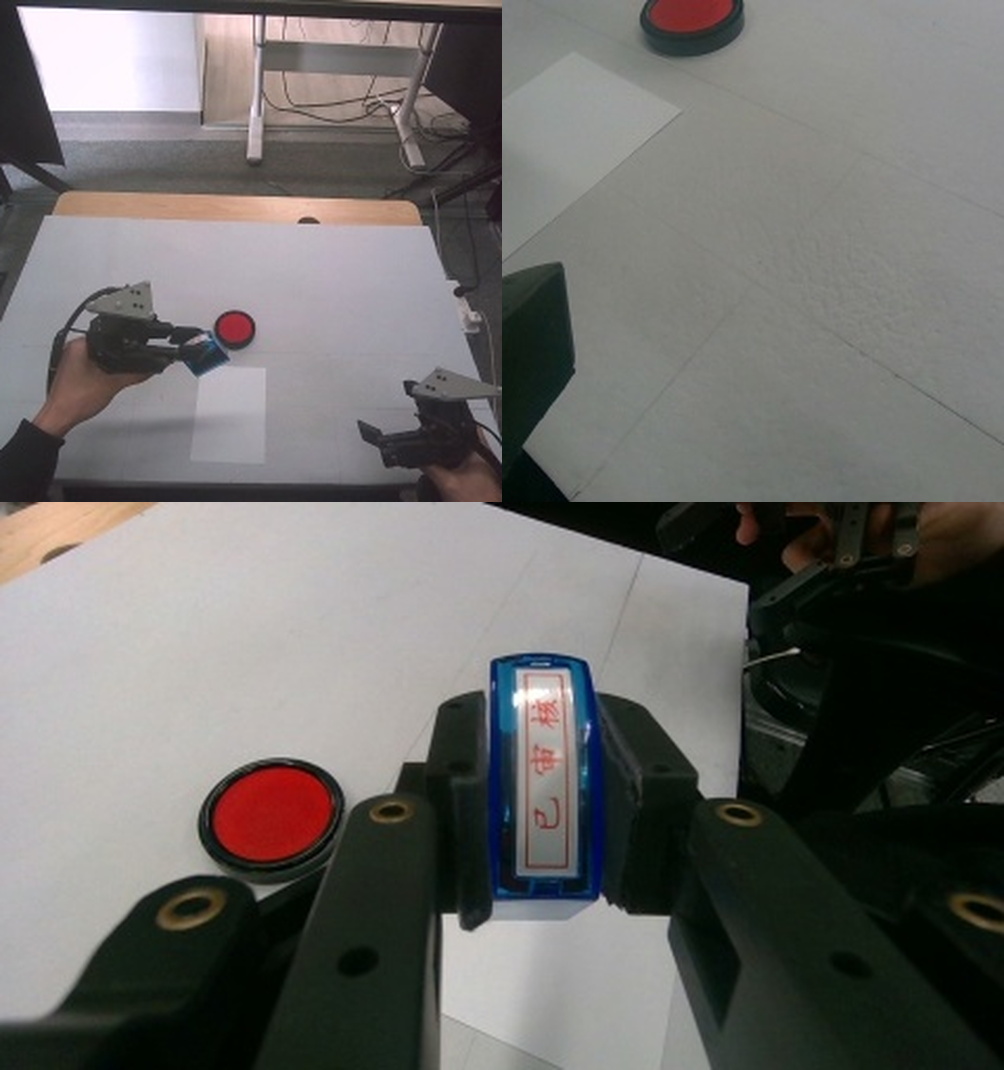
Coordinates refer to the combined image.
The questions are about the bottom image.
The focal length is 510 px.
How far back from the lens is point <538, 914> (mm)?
Somewhere near 111 mm.
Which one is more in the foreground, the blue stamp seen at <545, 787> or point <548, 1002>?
Looks like the blue stamp seen at <545, 787>.
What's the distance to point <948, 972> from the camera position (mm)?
59 mm.
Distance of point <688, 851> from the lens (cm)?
I'd estimate 8.3 cm.
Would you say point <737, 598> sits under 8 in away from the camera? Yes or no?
No
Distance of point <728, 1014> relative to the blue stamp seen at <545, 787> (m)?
About 0.050 m apart.
